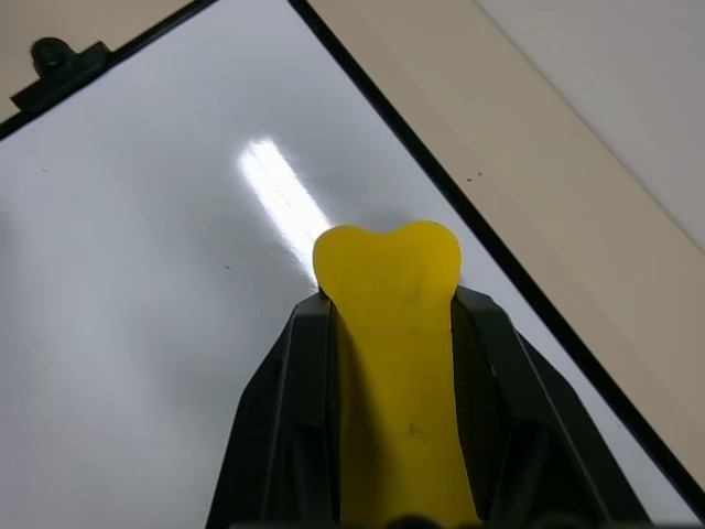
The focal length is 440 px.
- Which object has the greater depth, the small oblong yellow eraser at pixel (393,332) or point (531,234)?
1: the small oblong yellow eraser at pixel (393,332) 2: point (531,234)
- 2
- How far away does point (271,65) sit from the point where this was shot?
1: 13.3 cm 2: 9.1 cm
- 1
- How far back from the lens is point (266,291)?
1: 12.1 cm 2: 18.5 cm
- 1
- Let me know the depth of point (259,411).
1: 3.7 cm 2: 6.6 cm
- 2
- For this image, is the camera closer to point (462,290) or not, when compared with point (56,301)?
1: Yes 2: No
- 1
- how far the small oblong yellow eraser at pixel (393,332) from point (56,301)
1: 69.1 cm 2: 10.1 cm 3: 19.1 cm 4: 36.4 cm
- 2
